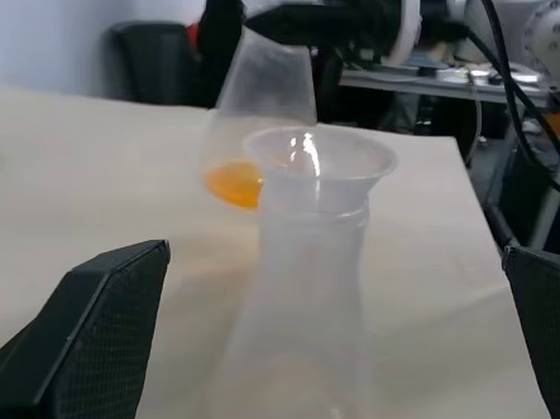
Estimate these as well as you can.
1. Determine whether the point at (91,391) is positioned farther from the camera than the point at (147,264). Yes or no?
No
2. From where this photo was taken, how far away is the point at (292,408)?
About 9.8 in from the camera.
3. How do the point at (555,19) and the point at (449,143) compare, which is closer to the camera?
That's the point at (555,19).
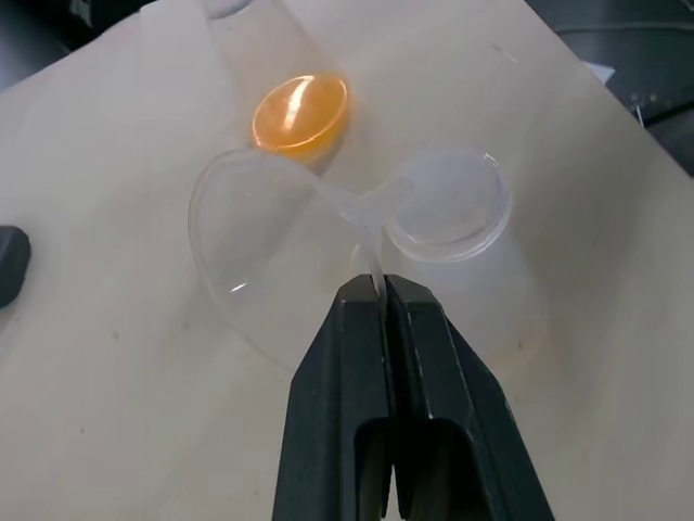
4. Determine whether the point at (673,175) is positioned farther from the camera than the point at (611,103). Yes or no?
No
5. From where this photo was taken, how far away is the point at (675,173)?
About 10.0 in from the camera.
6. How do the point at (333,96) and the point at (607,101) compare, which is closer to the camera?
That's the point at (607,101).
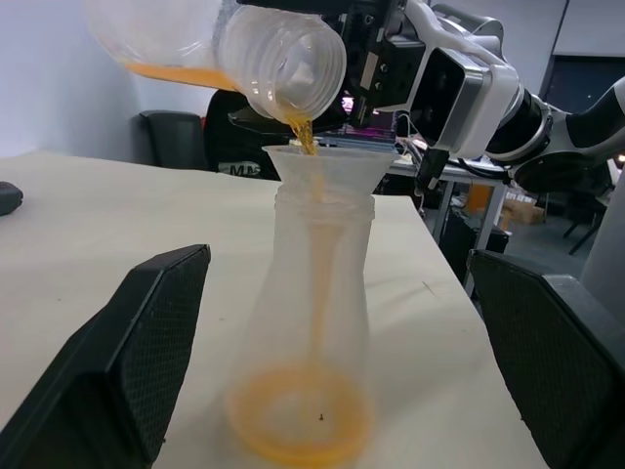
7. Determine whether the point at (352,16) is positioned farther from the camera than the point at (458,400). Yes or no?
No
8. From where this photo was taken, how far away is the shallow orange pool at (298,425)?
About 7.8 in from the camera.
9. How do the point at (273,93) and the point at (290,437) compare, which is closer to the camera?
That's the point at (273,93).
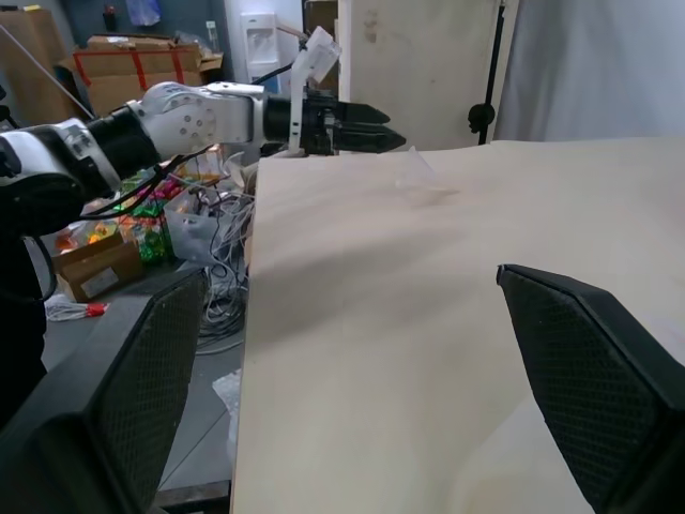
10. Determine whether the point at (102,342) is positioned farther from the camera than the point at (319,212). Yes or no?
No
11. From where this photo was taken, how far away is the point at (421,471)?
About 9.3 in from the camera.
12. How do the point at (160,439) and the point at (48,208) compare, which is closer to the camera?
That's the point at (160,439).
